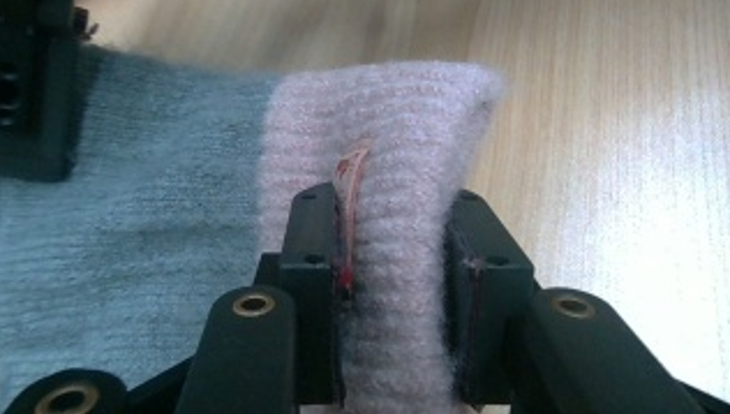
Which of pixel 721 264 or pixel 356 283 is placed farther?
pixel 721 264

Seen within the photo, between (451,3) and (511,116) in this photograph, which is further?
(451,3)

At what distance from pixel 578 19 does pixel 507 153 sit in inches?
2.30

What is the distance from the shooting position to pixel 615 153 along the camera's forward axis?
0.490 ft

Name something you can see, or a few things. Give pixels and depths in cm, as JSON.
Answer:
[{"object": "pink cuff", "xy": [400, 165], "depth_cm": 9.8}]

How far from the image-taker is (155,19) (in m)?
0.21

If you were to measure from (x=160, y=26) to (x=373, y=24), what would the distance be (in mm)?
95

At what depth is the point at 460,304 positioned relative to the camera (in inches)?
3.26

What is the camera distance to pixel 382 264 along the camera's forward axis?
0.298 feet

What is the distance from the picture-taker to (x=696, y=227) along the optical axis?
0.447ft

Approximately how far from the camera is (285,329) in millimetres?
66

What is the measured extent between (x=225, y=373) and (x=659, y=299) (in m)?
0.12

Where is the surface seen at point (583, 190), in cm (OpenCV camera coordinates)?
(6.2, -0.5, 14.6)

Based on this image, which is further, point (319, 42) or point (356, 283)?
point (319, 42)

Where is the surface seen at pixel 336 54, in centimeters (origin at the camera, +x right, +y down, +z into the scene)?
(-1.1, -5.7, 18.6)

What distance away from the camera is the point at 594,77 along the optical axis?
163 millimetres

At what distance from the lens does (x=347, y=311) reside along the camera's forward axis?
0.305 feet

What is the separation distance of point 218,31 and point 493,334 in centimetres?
17.5
